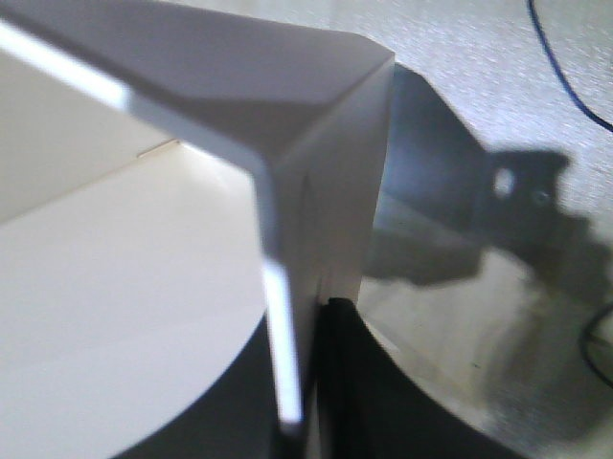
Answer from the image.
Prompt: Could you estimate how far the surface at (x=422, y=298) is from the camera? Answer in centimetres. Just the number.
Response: 69.0

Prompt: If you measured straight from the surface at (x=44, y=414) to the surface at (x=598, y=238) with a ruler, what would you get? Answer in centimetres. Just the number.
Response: 62.2

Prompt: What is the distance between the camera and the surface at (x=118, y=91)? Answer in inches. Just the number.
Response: 2.9

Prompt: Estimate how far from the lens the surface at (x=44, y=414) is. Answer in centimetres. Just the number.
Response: 23.1

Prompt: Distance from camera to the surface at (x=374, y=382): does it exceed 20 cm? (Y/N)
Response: N

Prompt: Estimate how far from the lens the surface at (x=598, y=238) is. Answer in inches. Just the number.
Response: 23.8

